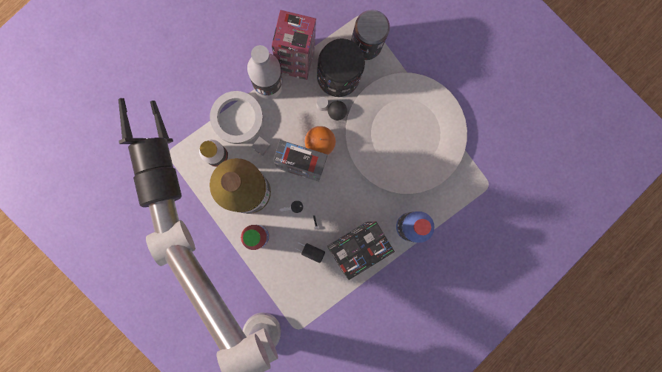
### Give the depth of the plate at pixel column 406, row 133 relative to the camera.
around 1.26 m

### how far apart the plate at pixel column 406, row 133 and the charger at pixel column 312, row 252
around 0.31 m

### How far off is the spot at pixel column 165, row 77 from whoever took this picture?
around 1.25 m

